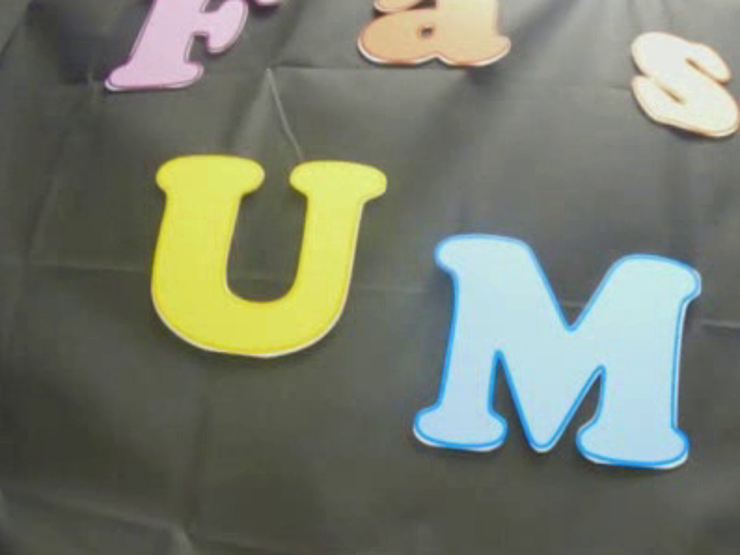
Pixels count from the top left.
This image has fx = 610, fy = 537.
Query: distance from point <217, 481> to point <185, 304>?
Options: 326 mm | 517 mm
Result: 326 mm
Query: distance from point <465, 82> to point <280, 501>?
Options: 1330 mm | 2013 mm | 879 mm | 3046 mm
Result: 879 mm
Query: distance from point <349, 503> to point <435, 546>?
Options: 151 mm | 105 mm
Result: 151 mm
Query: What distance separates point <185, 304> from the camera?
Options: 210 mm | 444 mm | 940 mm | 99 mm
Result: 940 mm
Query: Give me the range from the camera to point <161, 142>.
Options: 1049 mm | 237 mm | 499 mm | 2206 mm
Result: 1049 mm
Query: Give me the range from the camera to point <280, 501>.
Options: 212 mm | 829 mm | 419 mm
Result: 829 mm
